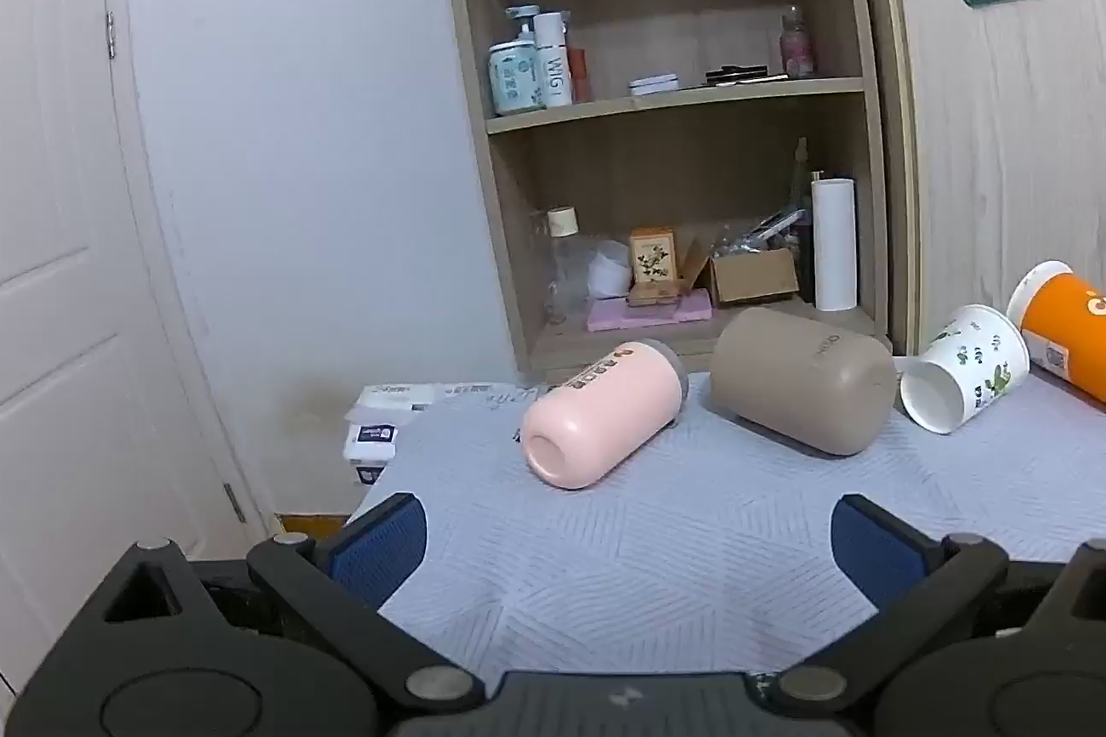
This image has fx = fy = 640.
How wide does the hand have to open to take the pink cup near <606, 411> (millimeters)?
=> About 59mm
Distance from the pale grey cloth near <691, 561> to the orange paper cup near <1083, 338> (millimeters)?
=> About 324mm
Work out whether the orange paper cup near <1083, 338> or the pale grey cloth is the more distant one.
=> The orange paper cup
